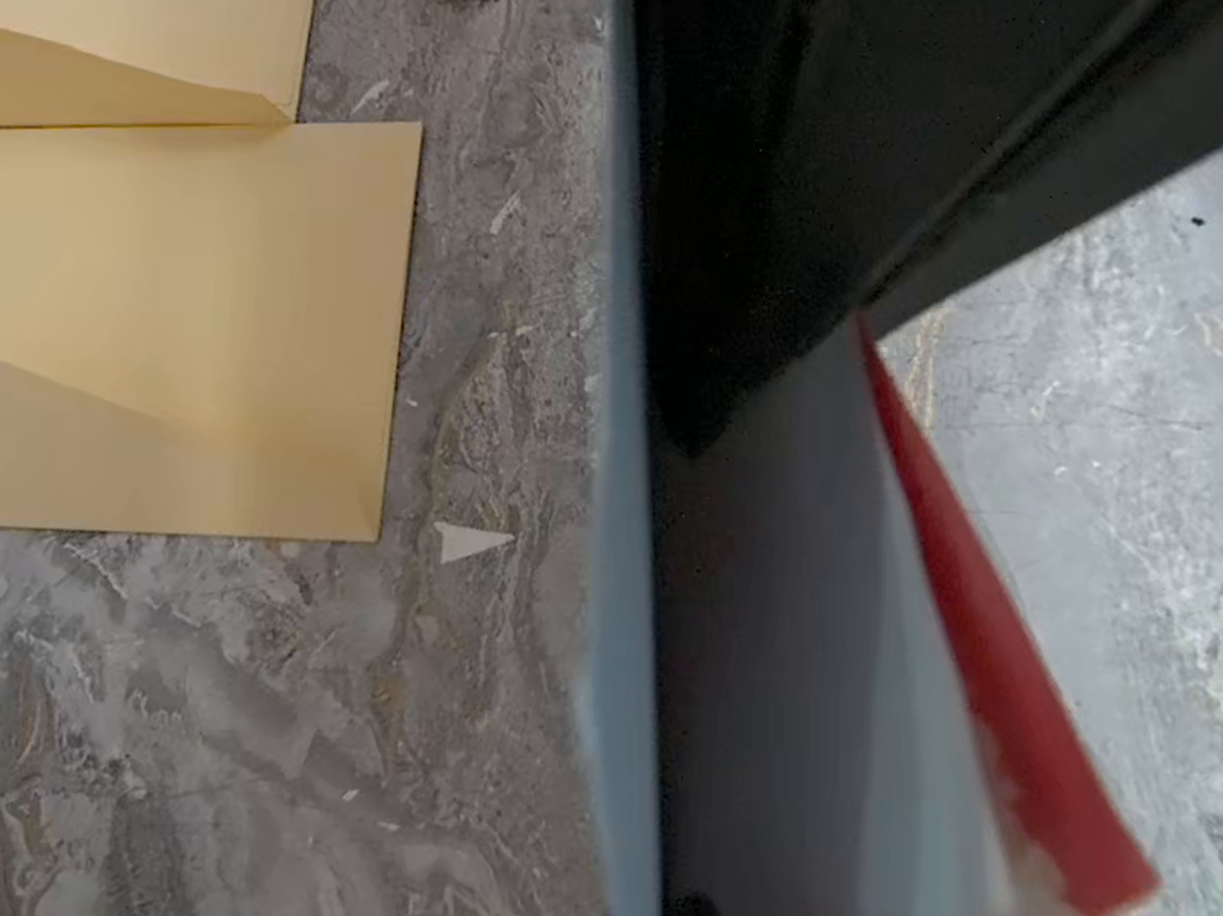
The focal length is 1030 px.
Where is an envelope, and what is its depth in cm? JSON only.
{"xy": [60, 329], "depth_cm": 28.3}
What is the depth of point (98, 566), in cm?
26.4
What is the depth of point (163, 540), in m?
0.264
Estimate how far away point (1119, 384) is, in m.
0.247
